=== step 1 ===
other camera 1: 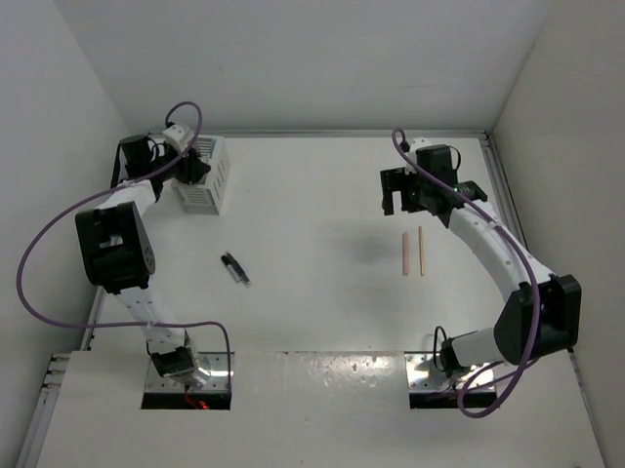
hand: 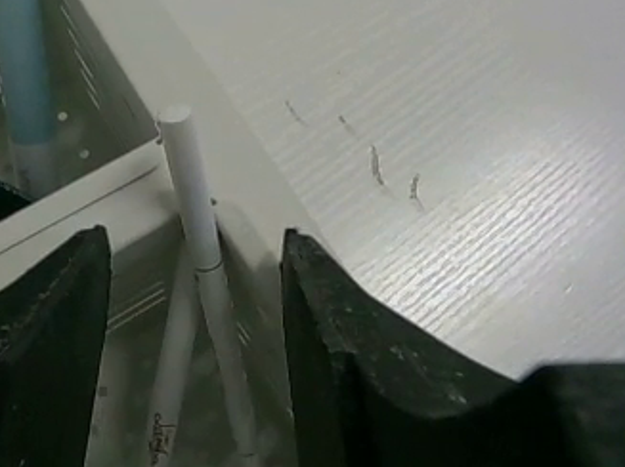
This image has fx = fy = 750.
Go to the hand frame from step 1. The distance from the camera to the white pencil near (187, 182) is 5.7 in.
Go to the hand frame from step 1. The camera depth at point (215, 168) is 6.3 in.
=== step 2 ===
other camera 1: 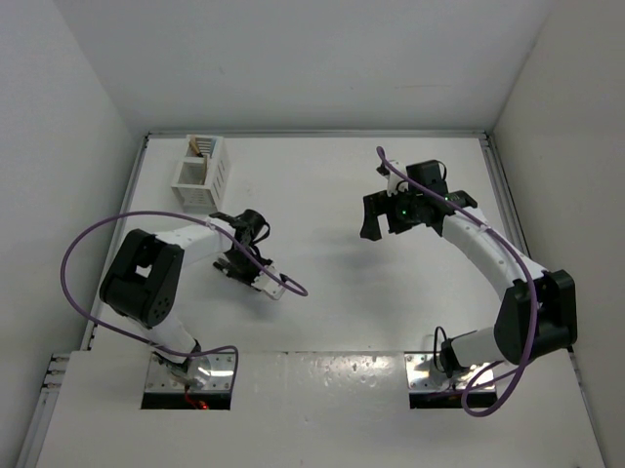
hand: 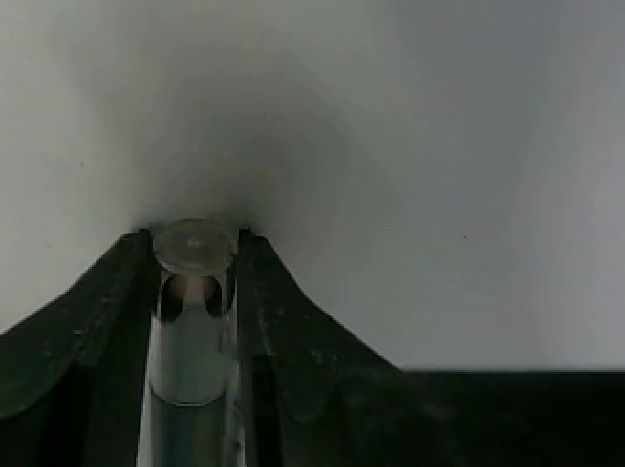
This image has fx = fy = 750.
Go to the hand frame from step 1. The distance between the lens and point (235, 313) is 7.0 in.
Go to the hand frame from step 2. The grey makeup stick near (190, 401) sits 5.8 in from the camera.
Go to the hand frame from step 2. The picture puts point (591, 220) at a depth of 5.9 in.
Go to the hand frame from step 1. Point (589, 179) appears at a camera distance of 12.4 in.
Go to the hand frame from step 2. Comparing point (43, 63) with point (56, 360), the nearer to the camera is point (56, 360).
